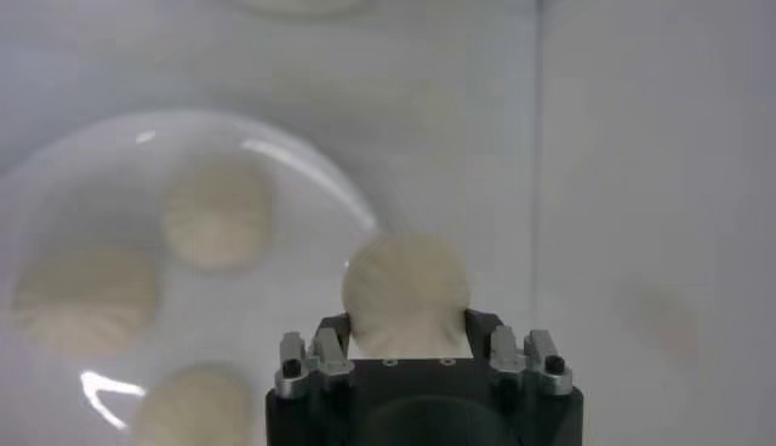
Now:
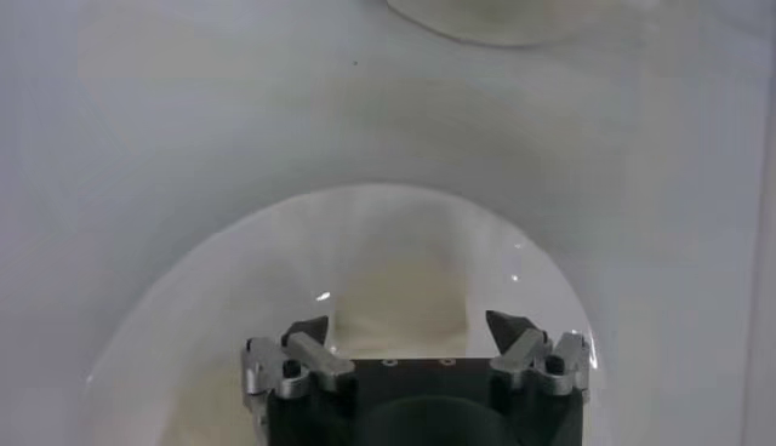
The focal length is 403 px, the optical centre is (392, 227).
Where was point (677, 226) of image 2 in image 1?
[432, 164]
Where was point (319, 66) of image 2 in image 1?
[133, 43]
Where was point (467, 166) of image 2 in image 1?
[255, 116]
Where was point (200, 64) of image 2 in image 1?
[33, 37]
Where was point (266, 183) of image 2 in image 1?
[91, 123]
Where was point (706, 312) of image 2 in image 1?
[460, 227]
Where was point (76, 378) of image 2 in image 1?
out of view
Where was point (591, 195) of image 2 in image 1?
[359, 140]
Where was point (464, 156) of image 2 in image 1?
[253, 109]
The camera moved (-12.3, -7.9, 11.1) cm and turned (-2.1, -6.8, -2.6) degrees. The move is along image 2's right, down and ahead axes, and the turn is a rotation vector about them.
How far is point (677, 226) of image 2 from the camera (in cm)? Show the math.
Match in image 1: (432, 164)
Lens distortion: small
Corrected for the turn = (432, 164) rotated by (2.1, 6.8, 2.6) degrees = (485, 150)
Parallax in x = 485 − 677 = -192 px
Pixels from centre = 485 − 392 = 93 px
Depth = (focal length × move right − pixels from centre × move ahead) / parallax = (403 × (-12.3) − 93 × 11.1) / (-192) = (-4956.9 − 1032.3) / (-192) = -5989.2 / (-192) = 31.2 cm
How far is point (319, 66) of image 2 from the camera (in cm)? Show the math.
Match in image 1: (133, 43)
Lens distortion: small
Corrected for the turn = (133, 43) rotated by (2.1, 6.8, 2.6) degrees = (201, 27)
Parallax in x = 201 − 319 = -118 px
Pixels from centre = 201 − 392 = -191 px
Depth = (focal length × move right − pixels from centre × move ahead) / parallax = (403 × (-12.3) − (-191) × 11.1) / (-118) = (-4956.9 − (-2120.1)) / (-118) = -2836.8 / (-118) = 24.0 cm
